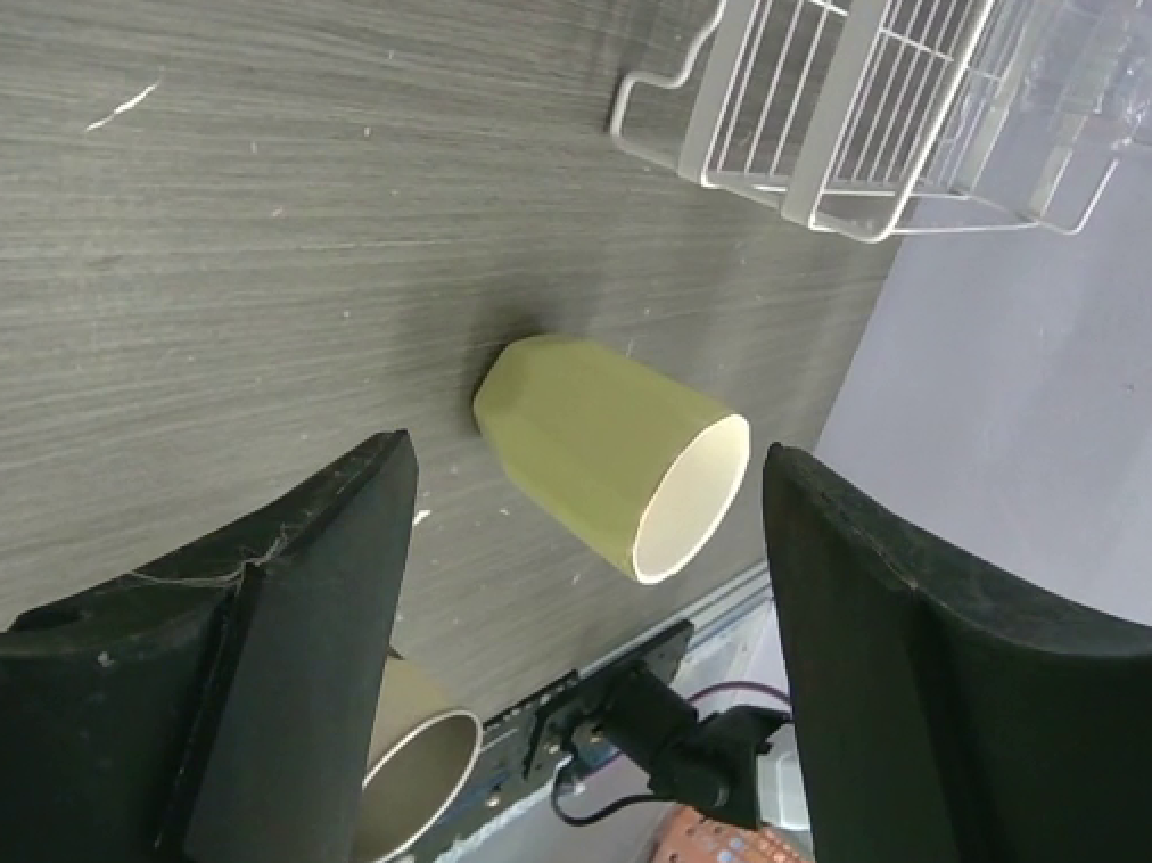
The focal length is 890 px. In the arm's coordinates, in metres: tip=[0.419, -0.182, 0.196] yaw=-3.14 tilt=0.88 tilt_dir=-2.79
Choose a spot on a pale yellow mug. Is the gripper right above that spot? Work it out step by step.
Pale yellow mug: at (615, 447)
Spot straight below the gripper: (103, 161)
Gap right in the image ≈ 0.128 m
Gap up in the image ≈ -0.139 m
Image right, in the arm's axes = (cos(yaw), sin(yaw)) = (cos(-3.14), sin(-3.14)) = (-1.000, -0.002)
Image up, in the arm's axes = (-sin(yaw), cos(yaw)) = (0.002, -1.000)
Move = gap right × image right + gap up × image up = 0.128 × (-1.000, -0.002) + (-0.139) × (0.002, -1.000) = (-0.128, 0.139) m
Target = tip + move = (0.419, -0.182) + (-0.128, 0.139) = (0.291, -0.043) m
Distance to move = √((-0.128)² + 0.139²) = 0.189 m
Lined up (within 0.02 m)? 0.189 ≥ 0.02, so no
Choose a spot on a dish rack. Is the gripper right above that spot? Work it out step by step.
Dish rack: at (875, 3)
Spot straight below the gripper: (103, 161)
Gap right in the image ≈ 0.236 m
Gap up in the image ≈ 0.020 m
Image right, in the arm's axes = (cos(yaw), sin(yaw)) = (cos(-3.14), sin(-3.14)) = (-1.000, -0.002)
Image up, in the arm's axes = (-sin(yaw), cos(yaw)) = (0.002, -1.000)
Move = gap right × image right + gap up × image up = 0.236 × (-1.000, -0.002) + 0.020 × (0.002, -1.000) = (-0.236, -0.020) m
Target = tip + move = (0.419, -0.182) + (-0.236, -0.020) = (0.183, -0.202) m
Distance to move = √((-0.236)² + (-0.020)²) = 0.237 m
Lined up (within 0.02 m)? 0.237 ≥ 0.02, so no
